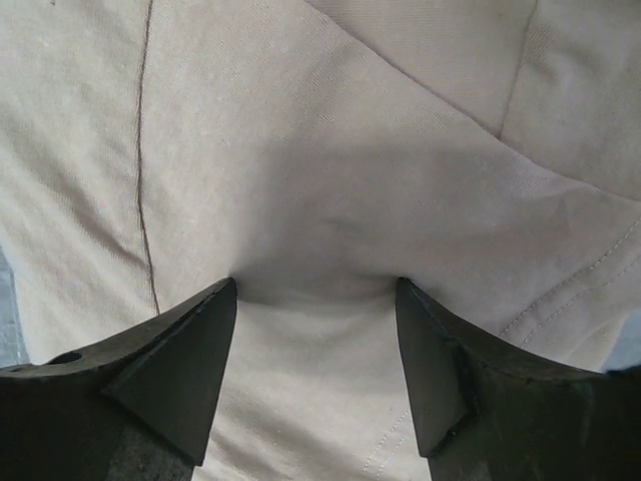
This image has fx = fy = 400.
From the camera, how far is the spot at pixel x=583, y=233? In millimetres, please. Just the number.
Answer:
135
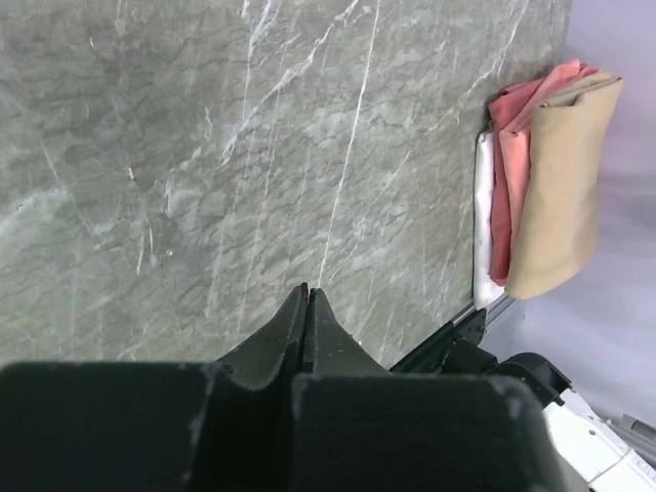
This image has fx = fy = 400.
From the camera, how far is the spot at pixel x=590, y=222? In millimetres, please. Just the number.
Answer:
502
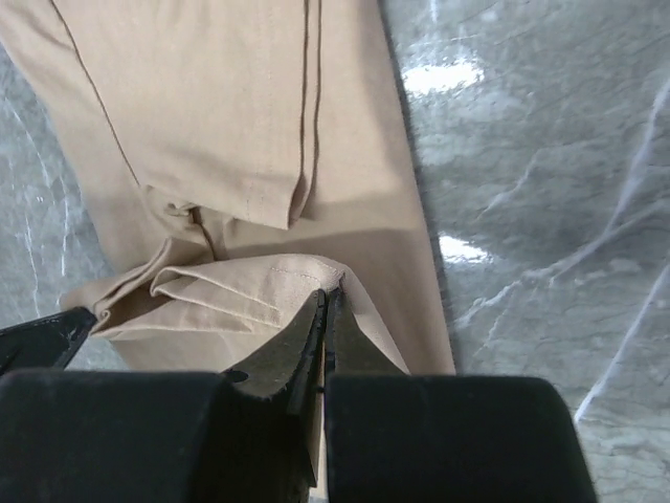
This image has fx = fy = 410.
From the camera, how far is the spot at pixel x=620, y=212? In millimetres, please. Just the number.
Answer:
142
